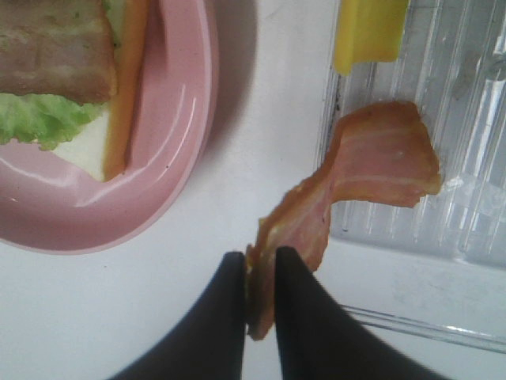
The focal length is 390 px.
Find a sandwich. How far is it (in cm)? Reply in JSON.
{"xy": [71, 53], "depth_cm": 17.3}
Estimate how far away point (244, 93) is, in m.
0.20
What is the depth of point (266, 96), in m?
0.19
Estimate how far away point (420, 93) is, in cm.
17.7
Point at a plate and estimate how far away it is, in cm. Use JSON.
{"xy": [57, 210], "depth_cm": 23.1}
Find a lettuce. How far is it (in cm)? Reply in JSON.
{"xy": [50, 120], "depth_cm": 19.5}
